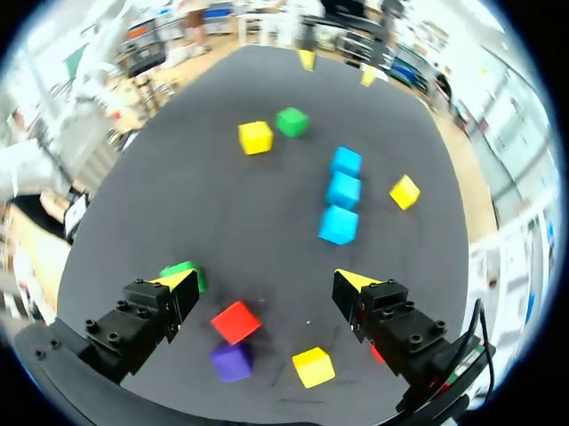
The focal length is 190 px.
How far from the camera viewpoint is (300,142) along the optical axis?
10.47 inches

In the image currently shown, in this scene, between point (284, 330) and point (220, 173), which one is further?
point (220, 173)

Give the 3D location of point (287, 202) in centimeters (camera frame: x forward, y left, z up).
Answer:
(22.2, -1.8, 0.5)

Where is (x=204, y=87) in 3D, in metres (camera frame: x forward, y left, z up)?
(0.326, 0.147, 0.258)

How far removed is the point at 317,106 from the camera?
313 millimetres

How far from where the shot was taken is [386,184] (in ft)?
0.812

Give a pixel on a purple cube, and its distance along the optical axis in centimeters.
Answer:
(233, 362), 11.8 centimeters

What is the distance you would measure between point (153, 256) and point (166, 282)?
0.133 metres

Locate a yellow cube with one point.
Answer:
[314, 367]

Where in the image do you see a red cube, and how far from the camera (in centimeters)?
(236, 320), 13.7 centimeters

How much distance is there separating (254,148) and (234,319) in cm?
20.3

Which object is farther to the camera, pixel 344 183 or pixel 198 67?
pixel 198 67

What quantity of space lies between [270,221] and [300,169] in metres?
0.085

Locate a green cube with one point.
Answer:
(200,279)

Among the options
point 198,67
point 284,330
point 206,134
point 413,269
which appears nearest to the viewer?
point 284,330

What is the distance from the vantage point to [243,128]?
0.231 m

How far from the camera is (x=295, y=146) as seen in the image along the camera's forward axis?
261 mm

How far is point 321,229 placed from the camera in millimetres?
206

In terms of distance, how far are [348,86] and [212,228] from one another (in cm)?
45.0

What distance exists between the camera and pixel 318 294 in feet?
0.588

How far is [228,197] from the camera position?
0.718 ft
